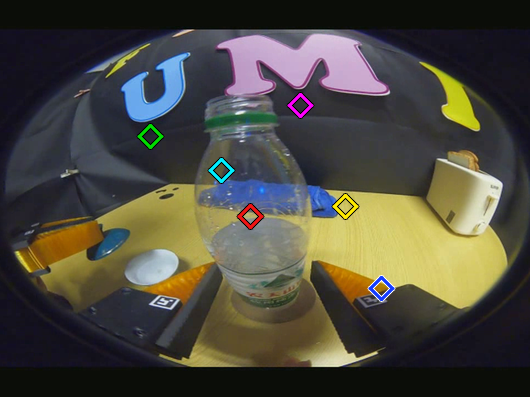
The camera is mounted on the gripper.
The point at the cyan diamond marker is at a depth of 82mm.
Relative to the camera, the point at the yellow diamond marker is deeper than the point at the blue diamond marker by 294mm.
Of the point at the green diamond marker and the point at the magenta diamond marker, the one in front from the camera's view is the point at the magenta diamond marker.
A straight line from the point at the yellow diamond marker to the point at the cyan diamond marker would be 357mm long.
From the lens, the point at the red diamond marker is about 82mm away.
